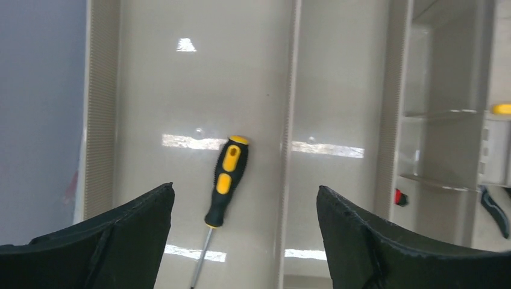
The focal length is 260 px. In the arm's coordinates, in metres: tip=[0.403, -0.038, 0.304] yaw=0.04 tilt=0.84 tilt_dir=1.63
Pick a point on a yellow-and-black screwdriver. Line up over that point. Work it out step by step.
Yellow-and-black screwdriver: at (231, 164)
Where the gripper would land: (252, 172)
Offset right in the image ≈ -0.017 m
Offset up in the image ≈ 0.010 m
Image right, in the arm's axes = (cos(yaw), sin(yaw)) = (cos(0.04), sin(0.04)) = (0.999, 0.040)
Image up, in the arm's axes = (-sin(yaw), cos(yaw)) = (-0.040, 0.999)
Move = offset right × image right + offset up × image up = -0.017 × (0.999, 0.040) + 0.010 × (-0.040, 0.999) = (-0.017, 0.009) m
Target = tip + move = (0.403, -0.038) + (-0.017, 0.009) = (0.386, -0.029) m
Distance to move = √((-0.017)² + 0.009²) = 0.019 m
Lined up to begin with (within 0.02 m)? 0.019 < 0.02, so yes
